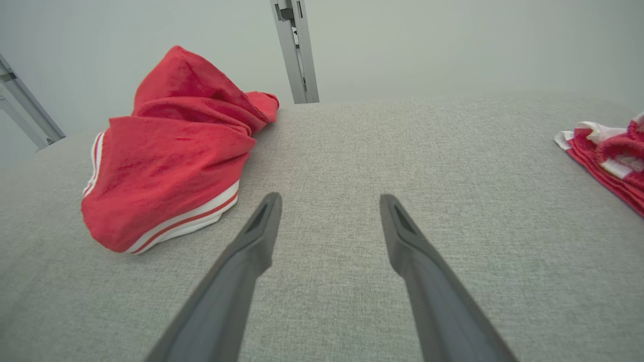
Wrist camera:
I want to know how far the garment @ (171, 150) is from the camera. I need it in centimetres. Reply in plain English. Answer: The range from the camera to the garment @ (171, 150) is 19.9 centimetres.
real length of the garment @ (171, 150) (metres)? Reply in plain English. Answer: Judging from the image, the garment @ (171, 150) is about 0.172 metres long.
